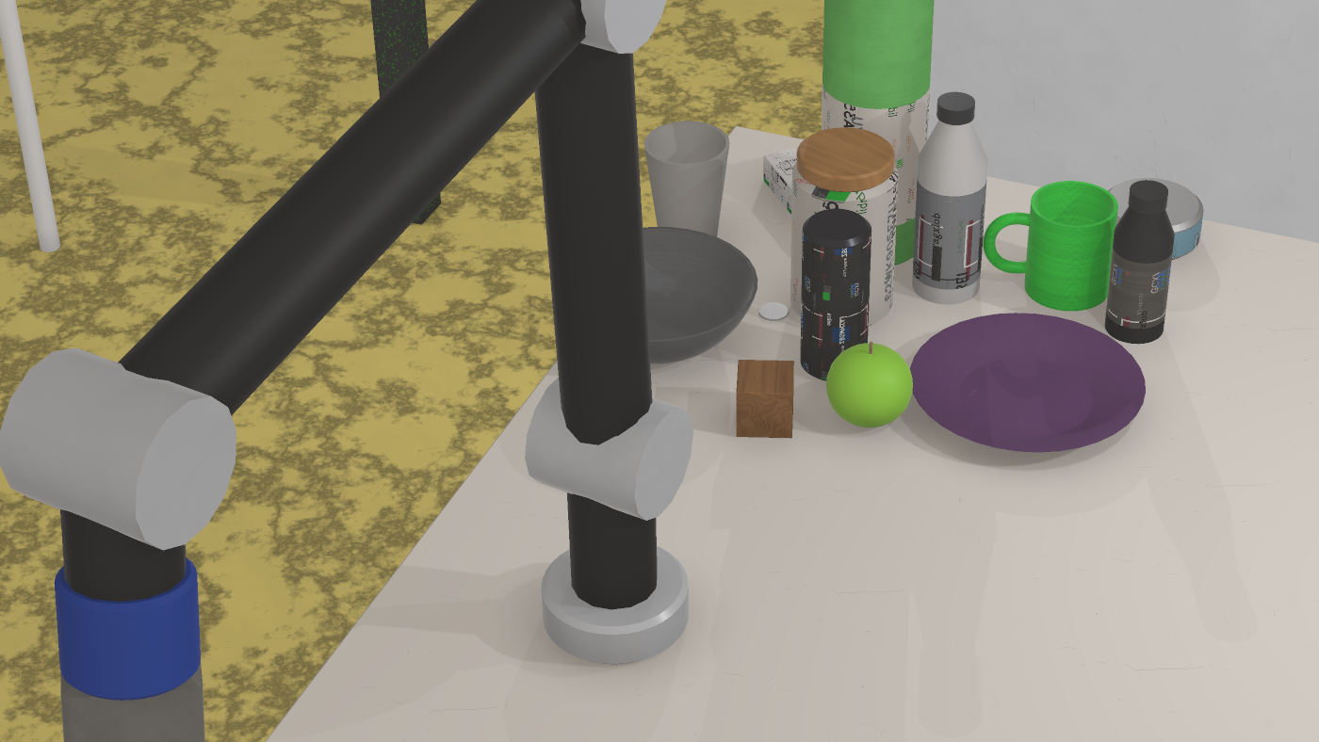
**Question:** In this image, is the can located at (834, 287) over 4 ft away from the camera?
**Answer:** Yes

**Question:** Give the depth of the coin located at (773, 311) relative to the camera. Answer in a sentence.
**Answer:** The estimated depth of the coin located at (773, 311) from the camera is 7.1 ft.

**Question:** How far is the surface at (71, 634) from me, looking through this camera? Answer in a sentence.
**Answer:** The estimated depth of the surface at (71, 634) from the camera is 4.3 ft.

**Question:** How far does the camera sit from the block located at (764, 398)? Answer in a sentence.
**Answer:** The block located at (764, 398) appears at a camera distance of 6.6 ft.

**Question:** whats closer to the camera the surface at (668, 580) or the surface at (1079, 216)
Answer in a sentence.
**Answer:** Looking at the surface at (668, 580) and the surface at (1079, 216), the camera sits closer to the surface at (668, 580).

